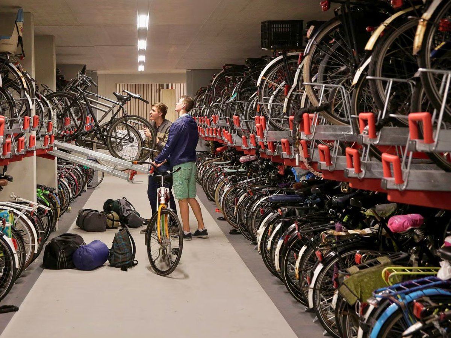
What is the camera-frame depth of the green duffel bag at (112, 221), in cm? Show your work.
Edge pixels: (103, 211), (121, 226)
Real size across the line of sight ≈ 34.0 cm
Apparent size = √((121 - 103)² + (226 - 211)²) = 23 px
Focal length ≈ 550 px
Depth = focal length · real size / apparent size = 550 · 34.0 / 23 = 813.0 cm
